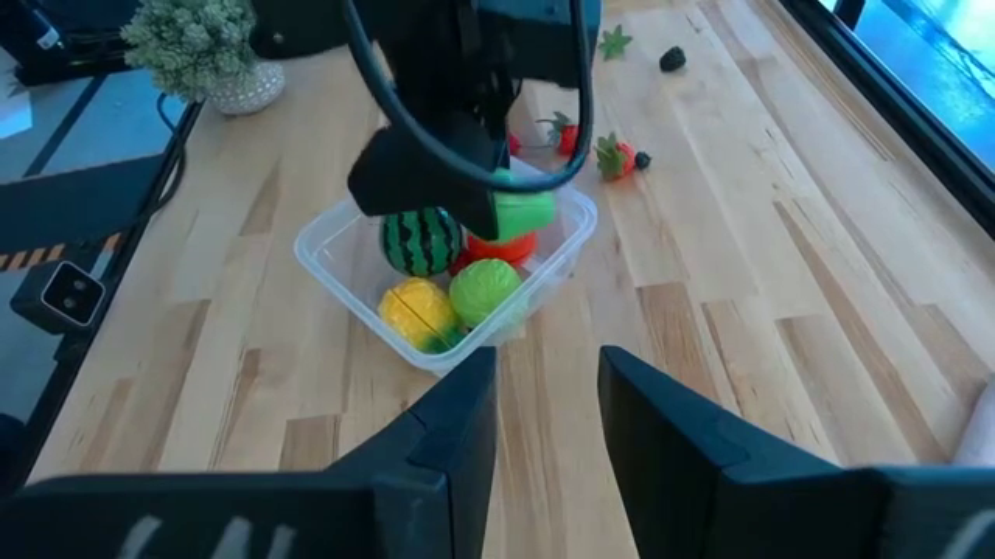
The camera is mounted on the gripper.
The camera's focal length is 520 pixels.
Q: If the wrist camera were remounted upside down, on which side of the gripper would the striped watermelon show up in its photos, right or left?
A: right
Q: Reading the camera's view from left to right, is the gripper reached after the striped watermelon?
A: yes
